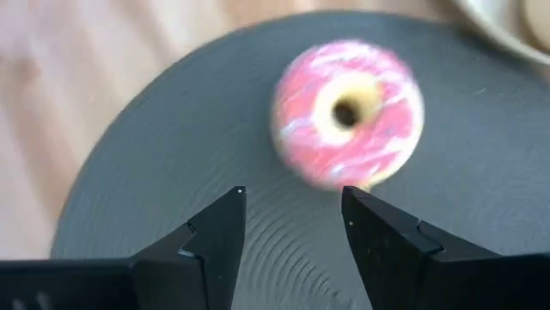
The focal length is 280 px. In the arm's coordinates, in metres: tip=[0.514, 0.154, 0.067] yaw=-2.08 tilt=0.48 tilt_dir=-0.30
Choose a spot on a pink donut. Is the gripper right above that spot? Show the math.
Pink donut: at (349, 112)
Spot straight below the gripper: (301, 194)
Offset right in the picture ≈ 0.027 m
Offset up in the picture ≈ 0.047 m
Picture right, in the arm's axes = (cos(yaw), sin(yaw)) = (cos(-2.08), sin(-2.08)) = (-0.487, -0.873)
Picture up, in the arm's axes = (-sin(yaw), cos(yaw)) = (0.873, -0.487)
Move = offset right × picture right + offset up × picture up = 0.027 × (-0.487, -0.873) + 0.047 × (0.873, -0.487) = (0.028, -0.046) m
Target = tip + move = (0.514, 0.154) + (0.028, -0.046) = (0.542, 0.108) m
Length of the move = √(0.028² + (-0.046)²) = 0.054 m
Lined up (within 0.02 m)? 0.054 ≥ 0.02, so no
